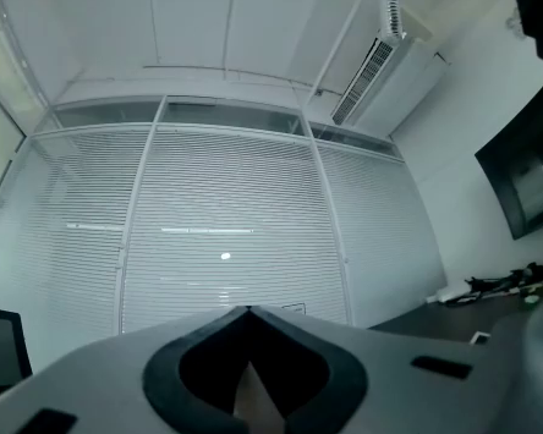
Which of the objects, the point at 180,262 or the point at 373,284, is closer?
the point at 180,262

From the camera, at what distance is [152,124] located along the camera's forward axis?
3.743 feet

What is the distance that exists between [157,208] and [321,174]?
3.913ft

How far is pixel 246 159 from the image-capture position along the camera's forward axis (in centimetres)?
128.1

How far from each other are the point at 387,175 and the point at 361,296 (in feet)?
4.10

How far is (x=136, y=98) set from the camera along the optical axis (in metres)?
1.23

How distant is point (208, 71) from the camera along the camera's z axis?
161.6 cm

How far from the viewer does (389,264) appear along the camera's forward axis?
1.30 metres

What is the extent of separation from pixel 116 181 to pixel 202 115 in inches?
35.51

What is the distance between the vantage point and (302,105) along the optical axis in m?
1.73

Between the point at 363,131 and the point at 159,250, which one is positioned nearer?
the point at 159,250

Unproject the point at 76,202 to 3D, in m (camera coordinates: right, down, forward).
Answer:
(-1.200, -0.087, 0.776)

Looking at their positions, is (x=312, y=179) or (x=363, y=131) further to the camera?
(x=363, y=131)

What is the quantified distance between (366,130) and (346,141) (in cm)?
36.6

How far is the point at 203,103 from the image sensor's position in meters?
1.44

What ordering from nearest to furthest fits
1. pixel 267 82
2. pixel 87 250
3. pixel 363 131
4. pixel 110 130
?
pixel 87 250 → pixel 110 130 → pixel 267 82 → pixel 363 131

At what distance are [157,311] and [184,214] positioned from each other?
0.54 meters

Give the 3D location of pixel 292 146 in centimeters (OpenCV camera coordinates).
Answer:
(18.7, -59.0, 148.8)

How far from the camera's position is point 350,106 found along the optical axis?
5.486ft

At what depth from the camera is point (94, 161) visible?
904 millimetres

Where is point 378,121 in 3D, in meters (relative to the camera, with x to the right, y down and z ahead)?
(1.216, -1.045, 1.813)

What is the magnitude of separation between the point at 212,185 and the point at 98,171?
31.60 inches

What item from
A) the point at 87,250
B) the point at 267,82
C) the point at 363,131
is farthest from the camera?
the point at 363,131
